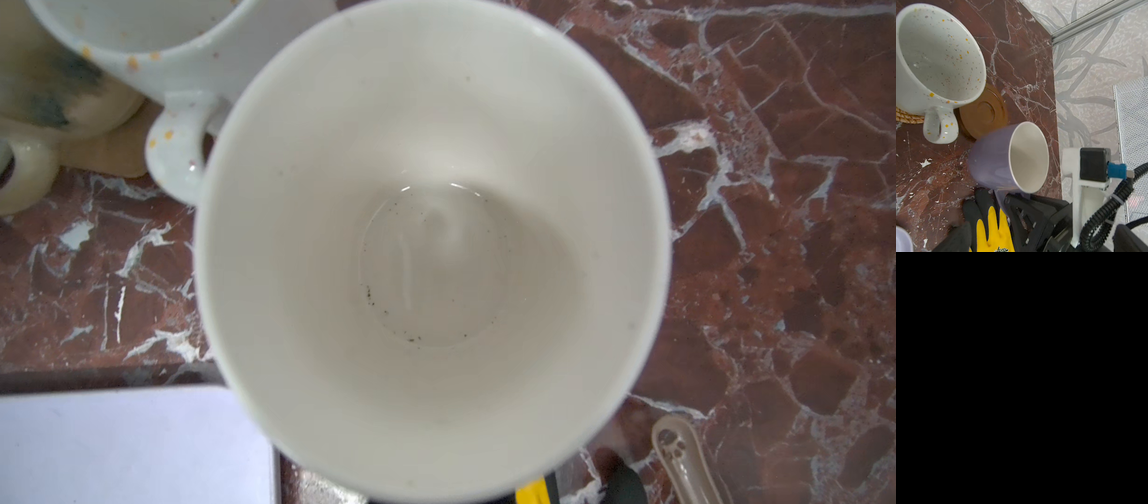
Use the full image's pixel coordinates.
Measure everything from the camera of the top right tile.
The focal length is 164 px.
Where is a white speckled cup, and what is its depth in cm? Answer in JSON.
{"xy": [928, 59], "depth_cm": 22.9}
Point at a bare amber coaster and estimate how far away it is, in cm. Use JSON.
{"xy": [983, 114], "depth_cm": 31.0}
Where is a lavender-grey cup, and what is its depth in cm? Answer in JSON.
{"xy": [995, 162], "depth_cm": 19.3}
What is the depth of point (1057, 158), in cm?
55.2
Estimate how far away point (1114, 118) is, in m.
0.55
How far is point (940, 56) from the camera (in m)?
0.22
